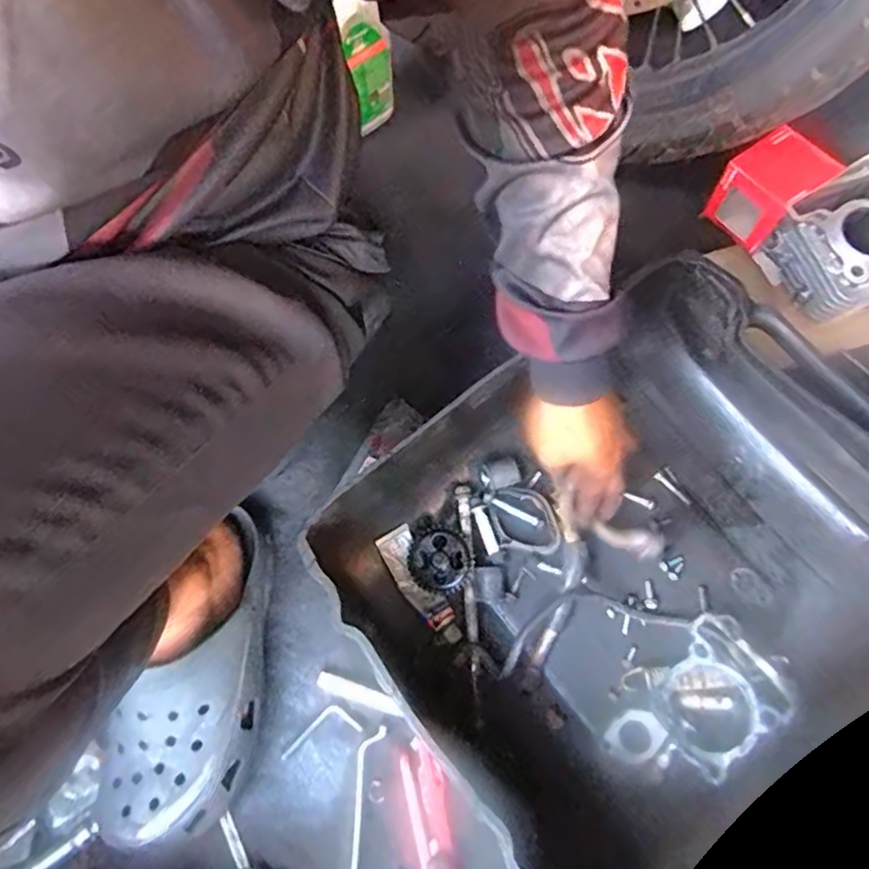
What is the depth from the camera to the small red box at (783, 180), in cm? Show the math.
Opposite edges: (717, 227), (813, 142)
True size parallel to the image plane ≈ 12.9 cm
Size in the image = √((813 - 717)² + (227 - 142)²) = 128 px
Focal length ≈ 620 px
Distance = focal length · true size / size in the image = 620 · 12.9 / 128 = 62.5 cm
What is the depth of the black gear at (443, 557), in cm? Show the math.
Opposite edges: (439, 528), (439, 592)
True size parallel to the image plane ≈ 5.8 cm
Size in the image = 592 - 528 = 64 px
Distance = focal length · true size / size in the image = 620 · 5.8 / 64 = 56.2 cm
